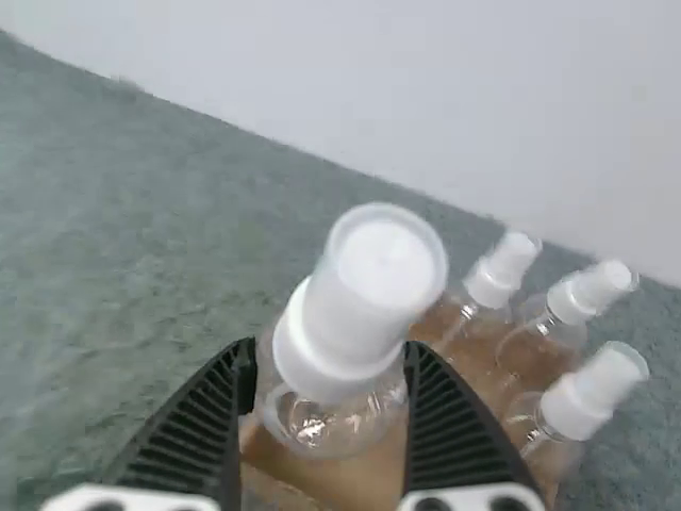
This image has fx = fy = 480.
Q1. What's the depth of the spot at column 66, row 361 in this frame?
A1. Roughly 31.7 cm

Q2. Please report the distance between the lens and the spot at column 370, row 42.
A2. Roughly 40.4 cm

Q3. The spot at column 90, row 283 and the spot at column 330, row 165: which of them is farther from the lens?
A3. The spot at column 330, row 165

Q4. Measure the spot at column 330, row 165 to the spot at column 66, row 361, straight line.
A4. Roughly 27.8 cm

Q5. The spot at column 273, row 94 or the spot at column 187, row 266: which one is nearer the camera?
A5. The spot at column 187, row 266

